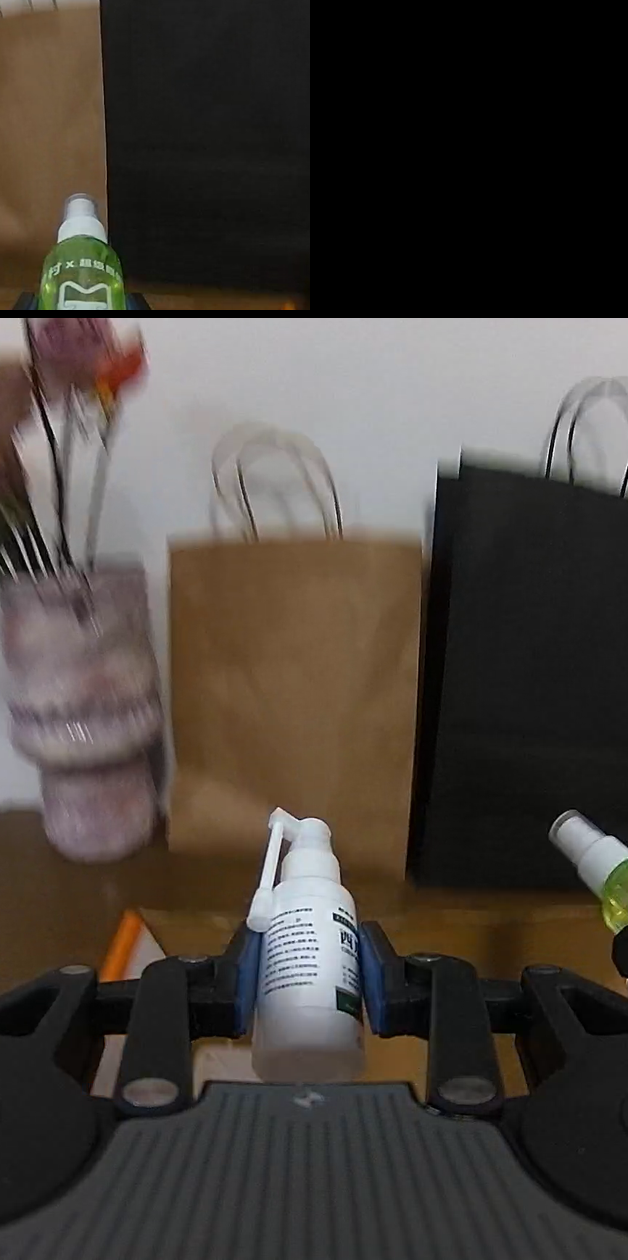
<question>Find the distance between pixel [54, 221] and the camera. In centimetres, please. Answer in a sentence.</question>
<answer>It's roughly 43.7 centimetres from the lens.</answer>
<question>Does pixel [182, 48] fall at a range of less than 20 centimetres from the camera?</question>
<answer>no</answer>
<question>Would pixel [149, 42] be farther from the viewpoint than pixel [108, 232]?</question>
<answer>no</answer>
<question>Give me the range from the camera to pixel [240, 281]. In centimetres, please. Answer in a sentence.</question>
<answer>That's 38.9 centimetres.</answer>
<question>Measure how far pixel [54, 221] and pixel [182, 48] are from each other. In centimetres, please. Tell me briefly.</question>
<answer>Around 21.8 centimetres.</answer>
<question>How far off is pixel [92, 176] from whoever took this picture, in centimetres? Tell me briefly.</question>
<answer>About 42.0 centimetres.</answer>
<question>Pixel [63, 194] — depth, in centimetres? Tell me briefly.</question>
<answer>Approximately 43.0 centimetres.</answer>
